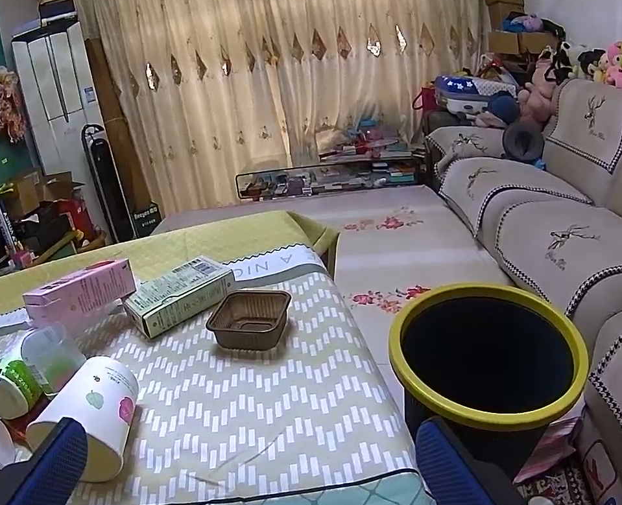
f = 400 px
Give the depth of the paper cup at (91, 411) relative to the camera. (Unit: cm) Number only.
23.1
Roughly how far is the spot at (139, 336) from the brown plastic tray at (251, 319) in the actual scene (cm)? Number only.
13.9
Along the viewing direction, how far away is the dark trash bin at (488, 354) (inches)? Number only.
20.2
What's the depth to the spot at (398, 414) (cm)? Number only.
29.1
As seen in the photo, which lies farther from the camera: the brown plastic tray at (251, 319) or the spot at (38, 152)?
spot at (38, 152)
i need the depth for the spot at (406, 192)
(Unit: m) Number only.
2.543
